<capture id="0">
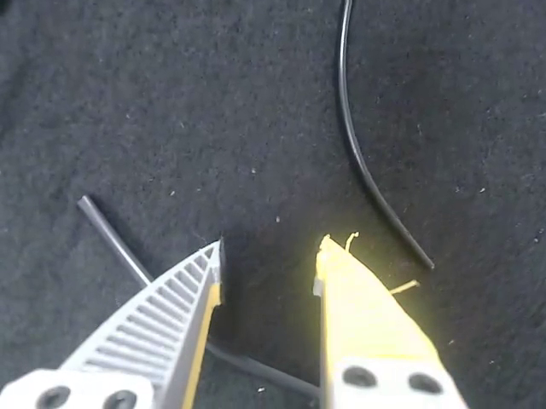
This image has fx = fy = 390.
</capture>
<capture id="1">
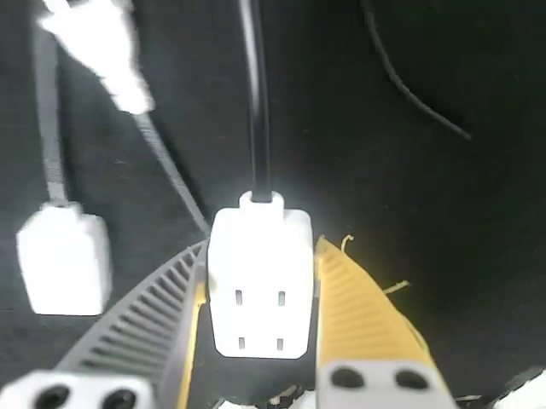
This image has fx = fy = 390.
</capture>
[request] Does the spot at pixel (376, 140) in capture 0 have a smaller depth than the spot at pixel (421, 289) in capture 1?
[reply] Yes.
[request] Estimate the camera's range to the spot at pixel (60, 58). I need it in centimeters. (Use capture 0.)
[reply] 12.6 centimeters.
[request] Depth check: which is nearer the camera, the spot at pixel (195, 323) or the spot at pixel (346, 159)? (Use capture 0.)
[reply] The spot at pixel (195, 323).
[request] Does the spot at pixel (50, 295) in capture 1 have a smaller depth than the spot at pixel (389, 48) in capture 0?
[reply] No.
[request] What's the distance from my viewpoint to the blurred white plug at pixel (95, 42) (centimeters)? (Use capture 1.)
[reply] 13.3 centimeters.
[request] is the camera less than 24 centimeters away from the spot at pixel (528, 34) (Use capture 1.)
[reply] Yes.
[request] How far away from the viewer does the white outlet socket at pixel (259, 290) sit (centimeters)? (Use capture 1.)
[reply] 11.9 centimeters.
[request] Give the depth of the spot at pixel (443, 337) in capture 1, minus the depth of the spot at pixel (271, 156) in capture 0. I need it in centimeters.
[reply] 9.5 centimeters.
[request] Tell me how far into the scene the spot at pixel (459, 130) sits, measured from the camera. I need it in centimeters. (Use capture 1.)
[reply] 16.1 centimeters.
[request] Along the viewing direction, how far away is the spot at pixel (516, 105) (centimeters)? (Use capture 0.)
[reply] 15.5 centimeters.
